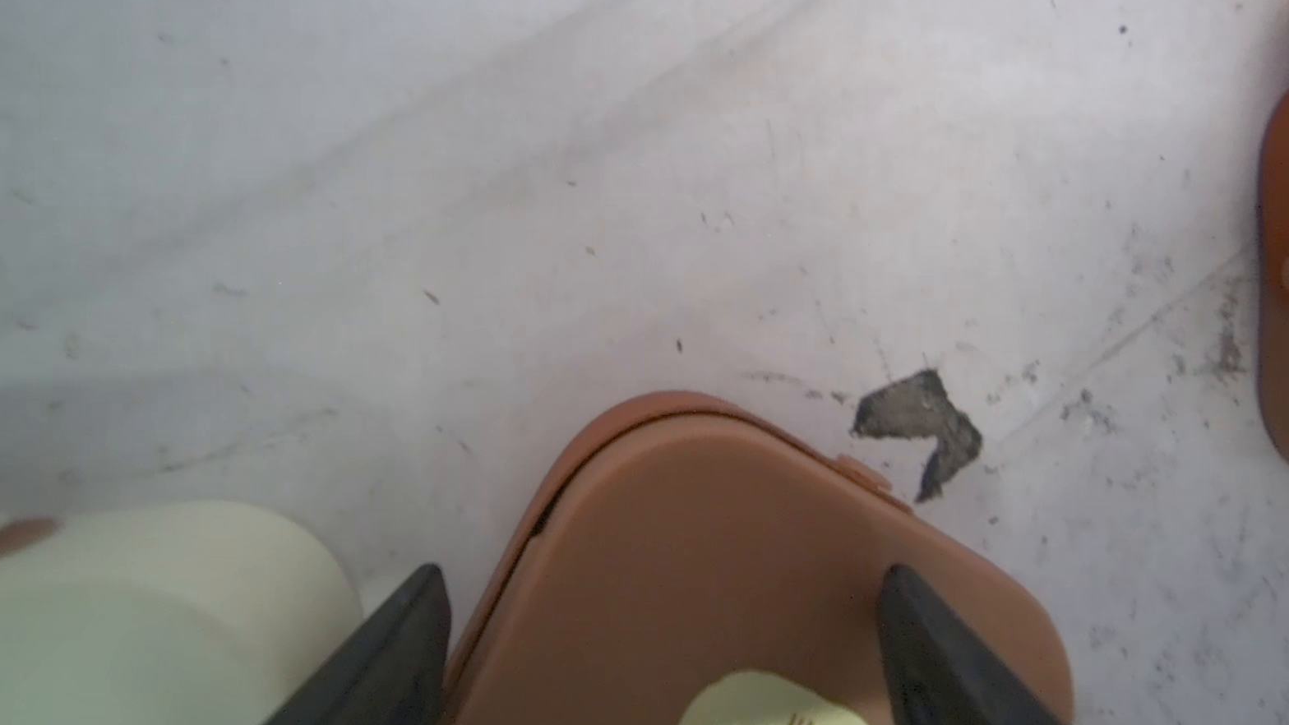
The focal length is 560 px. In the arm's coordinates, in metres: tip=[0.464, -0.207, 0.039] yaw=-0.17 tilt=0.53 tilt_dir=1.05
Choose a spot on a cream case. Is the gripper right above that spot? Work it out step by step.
Cream case: pixel (109, 609)
Spot straight below the gripper: (673, 599)
Offset right in the image ~ -0.079 m
Offset up in the image ~ 0.009 m
Image right, in the arm's axes = (cos(yaw), sin(yaw)) = (cos(-0.17), sin(-0.17)) = (0.986, -0.169)
Image up, in the arm's axes = (-sin(yaw), cos(yaw)) = (0.169, 0.986)
Move = offset right * image right + offset up * image up = -0.079 * (0.986, -0.169) + 0.009 * (0.169, 0.986) = (-0.076, 0.022) m
Target = tip + move = (0.464, -0.207) + (-0.076, 0.022) = (0.388, -0.185) m
Distance to move = sqrt((-0.076)**2 + 0.022**2) = 0.079 m
Lined up (within 0.02 m)? 0.079 >= 0.02, so no
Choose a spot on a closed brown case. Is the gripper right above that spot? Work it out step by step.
Closed brown case: pixel (705, 482)
Spot straight below the gripper: (673, 599)
Offset right in the image ~ 0.004 m
Offset up in the image ~ 0.020 m
Image right, in the arm's axes = (cos(yaw), sin(yaw)) = (cos(-0.17), sin(-0.17)) = (0.986, -0.169)
Image up, in the arm's axes = (-sin(yaw), cos(yaw)) = (0.169, 0.986)
Move = offset right * image right + offset up * image up = 0.004 * (0.986, -0.169) + 0.020 * (0.169, 0.986) = (0.007, 0.019) m
Target = tip + move = (0.464, -0.207) + (0.007, 0.019) = (0.471, -0.188) m
Distance to move = sqrt(0.007**2 + 0.019**2) = 0.02025 m
Lined up (within 0.02 m)? 0.02025 >= 0.02, so no
